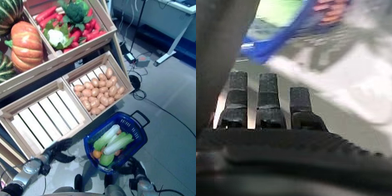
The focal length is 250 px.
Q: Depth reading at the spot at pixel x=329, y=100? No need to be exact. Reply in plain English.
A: Measured from the camera, the spot at pixel x=329, y=100 is 0.71 meters away.
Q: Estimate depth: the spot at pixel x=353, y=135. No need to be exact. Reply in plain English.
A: The range from the camera to the spot at pixel x=353, y=135 is 0.70 meters.
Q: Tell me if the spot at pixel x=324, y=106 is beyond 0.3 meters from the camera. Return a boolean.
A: True
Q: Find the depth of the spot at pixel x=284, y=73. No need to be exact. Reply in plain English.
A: The z-distance from the camera to the spot at pixel x=284, y=73 is 0.76 meters.
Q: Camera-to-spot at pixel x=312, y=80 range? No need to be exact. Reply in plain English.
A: Looking through the camera, the spot at pixel x=312, y=80 is about 0.73 meters away.
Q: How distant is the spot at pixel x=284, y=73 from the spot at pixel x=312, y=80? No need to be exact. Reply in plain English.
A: Going straight from the spot at pixel x=312, y=80 to the spot at pixel x=284, y=73 covers 0.09 meters.
